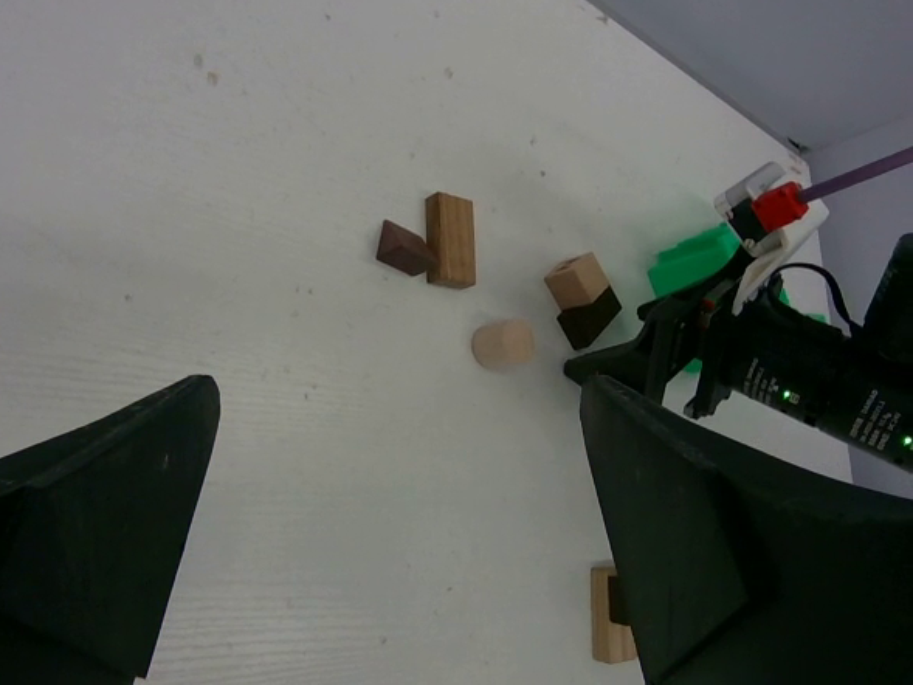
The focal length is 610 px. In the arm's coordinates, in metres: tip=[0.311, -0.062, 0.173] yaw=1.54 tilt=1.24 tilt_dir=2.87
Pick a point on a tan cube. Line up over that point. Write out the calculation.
Tan cube: pixel (577, 281)
Spot straight below the gripper: (195, 464)
Offset right in the picture ≈ 0.243 m
Offset up in the picture ≈ 0.138 m
Picture right, in the arm's axes = (cos(yaw), sin(yaw)) = (cos(1.54), sin(1.54)) = (0.031, 1.000)
Picture up, in the arm's axes = (-sin(yaw), cos(yaw)) = (-1.000, 0.031)
Move = offset right × picture right + offset up × picture up = 0.243 × (0.031, 1.000) + 0.138 × (-1.000, 0.031) = (-0.130, 0.247) m
Target = tip + move = (0.311, -0.062) + (-0.130, 0.247) = (0.181, 0.185) m
Length of the move = √((-0.130)² + 0.247²) = 0.279 m
Lined up already (within 0.02 m)? 0.279 ≥ 0.02, so no
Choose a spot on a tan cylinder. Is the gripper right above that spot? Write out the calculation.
Tan cylinder: pixel (504, 343)
Spot straight below the gripper: (195, 464)
Offset right in the picture ≈ 0.173 m
Offset up in the picture ≈ 0.080 m
Picture right, in the arm's axes = (cos(yaw), sin(yaw)) = (cos(1.54), sin(1.54)) = (0.031, 1.000)
Picture up, in the arm's axes = (-sin(yaw), cos(yaw)) = (-1.000, 0.031)
Move = offset right × picture right + offset up × picture up = 0.173 × (0.031, 1.000) + 0.080 × (-1.000, 0.031) = (-0.075, 0.175) m
Target = tip + move = (0.311, -0.062) + (-0.075, 0.175) = (0.236, 0.113) m
Length of the move = √((-0.075)² + 0.175²) = 0.190 m
Lined up (within 0.02 m)? 0.190 ≥ 0.02, so no
